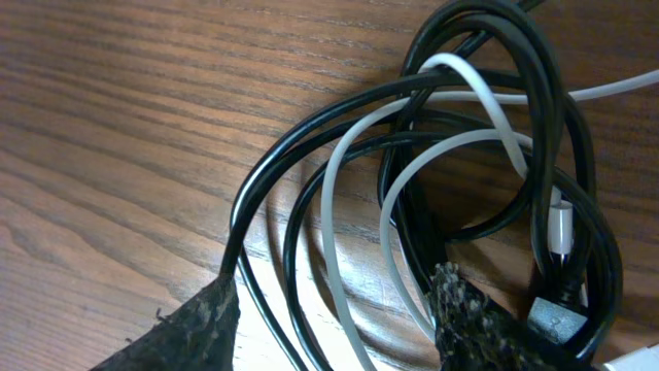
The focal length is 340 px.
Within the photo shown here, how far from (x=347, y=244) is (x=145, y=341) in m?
0.081

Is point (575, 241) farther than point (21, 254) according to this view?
No

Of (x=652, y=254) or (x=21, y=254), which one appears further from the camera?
(x=21, y=254)

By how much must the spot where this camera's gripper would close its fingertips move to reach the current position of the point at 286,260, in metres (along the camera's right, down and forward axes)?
(-0.015, -0.006, 0.032)

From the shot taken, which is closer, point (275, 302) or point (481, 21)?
point (481, 21)

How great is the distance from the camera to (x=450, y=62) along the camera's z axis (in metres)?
0.090

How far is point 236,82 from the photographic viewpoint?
134 mm

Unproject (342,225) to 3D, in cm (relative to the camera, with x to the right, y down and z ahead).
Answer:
(0.6, 1.6, 13.0)

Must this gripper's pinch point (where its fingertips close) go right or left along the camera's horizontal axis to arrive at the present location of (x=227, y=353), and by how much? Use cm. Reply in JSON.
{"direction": "left", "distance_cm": 2.5}

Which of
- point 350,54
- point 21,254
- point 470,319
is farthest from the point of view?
point 21,254

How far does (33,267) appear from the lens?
166mm

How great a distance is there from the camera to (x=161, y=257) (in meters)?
0.150

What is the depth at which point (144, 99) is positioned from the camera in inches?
5.64

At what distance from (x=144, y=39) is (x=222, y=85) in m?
0.041

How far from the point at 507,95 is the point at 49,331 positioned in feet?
0.768

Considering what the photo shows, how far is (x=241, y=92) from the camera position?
13.4 cm

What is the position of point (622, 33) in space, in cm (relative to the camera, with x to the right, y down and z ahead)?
(9.3, -4.7, 10.5)

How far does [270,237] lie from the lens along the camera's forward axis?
0.450 ft

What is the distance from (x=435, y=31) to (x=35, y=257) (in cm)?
20.7

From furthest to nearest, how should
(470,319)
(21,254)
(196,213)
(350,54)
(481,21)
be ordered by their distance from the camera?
(21,254)
(196,213)
(350,54)
(481,21)
(470,319)

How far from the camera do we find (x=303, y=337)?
13.0 cm

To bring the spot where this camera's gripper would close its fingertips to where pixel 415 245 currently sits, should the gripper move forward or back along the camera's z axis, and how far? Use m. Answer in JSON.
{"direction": "forward", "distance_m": 0.020}

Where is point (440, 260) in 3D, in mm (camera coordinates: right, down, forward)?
(40, 27, 116)

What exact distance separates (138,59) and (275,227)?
9.3 centimetres

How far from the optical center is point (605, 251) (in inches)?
3.80

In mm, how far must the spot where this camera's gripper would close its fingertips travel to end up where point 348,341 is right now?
50

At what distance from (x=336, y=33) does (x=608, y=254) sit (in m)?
0.113
